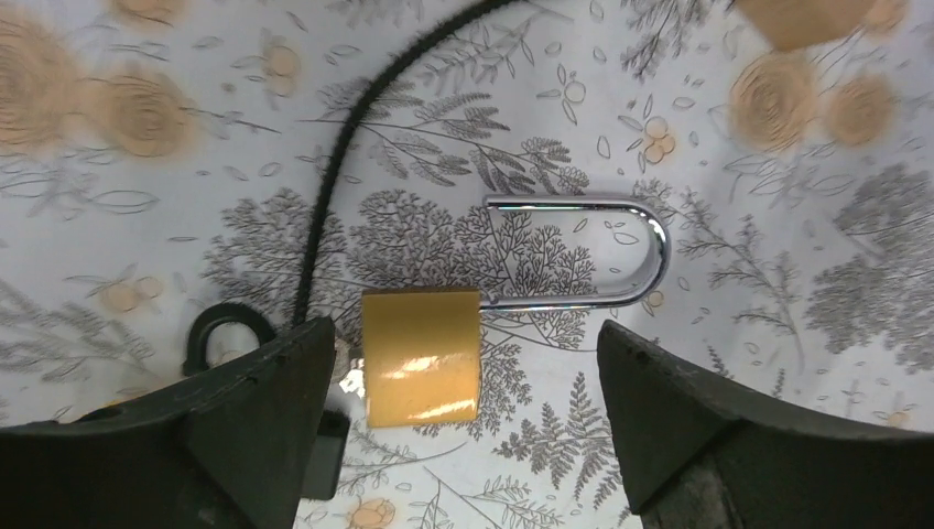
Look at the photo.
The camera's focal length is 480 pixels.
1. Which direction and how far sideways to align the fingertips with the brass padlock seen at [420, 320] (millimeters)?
left by 16
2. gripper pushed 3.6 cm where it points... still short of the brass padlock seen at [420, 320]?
nope
